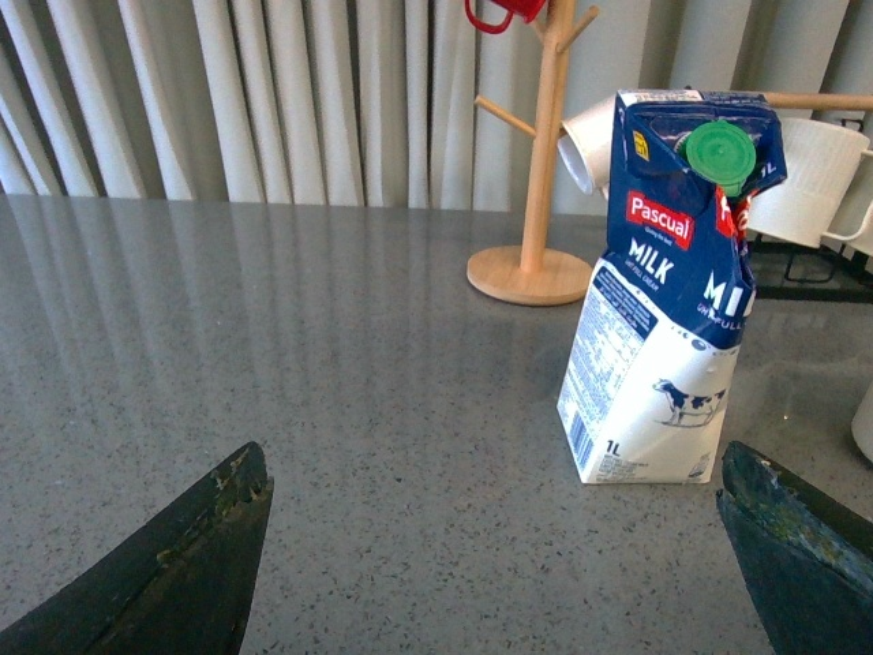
### Suppose a calibration error shifted a marker from the wooden mug tree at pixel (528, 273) to the green cap at pixel (719, 150). In which direction is the shift, right or left?
right

### After turning the image 90 degrees counterclockwise, is the green cap at pixel (719, 150) below or above the wooden mug tree?
above

